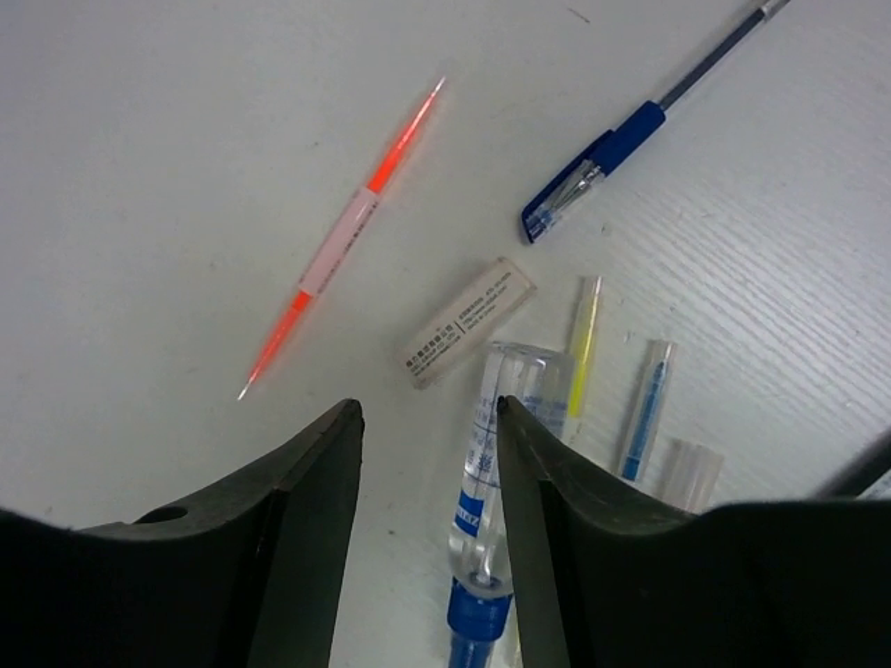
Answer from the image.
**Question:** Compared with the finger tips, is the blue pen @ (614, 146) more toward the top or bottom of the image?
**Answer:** The blue pen @ (614, 146) is nearer the top of the image than the finger tips.

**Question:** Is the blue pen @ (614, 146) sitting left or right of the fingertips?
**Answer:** I'd say right.

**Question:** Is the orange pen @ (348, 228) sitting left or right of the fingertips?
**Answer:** I'd say left.

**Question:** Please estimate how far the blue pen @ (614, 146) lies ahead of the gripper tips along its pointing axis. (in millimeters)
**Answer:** It's 98 millimeters.

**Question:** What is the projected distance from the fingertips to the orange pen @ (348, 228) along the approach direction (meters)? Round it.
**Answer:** Looks like 0.10 meters.

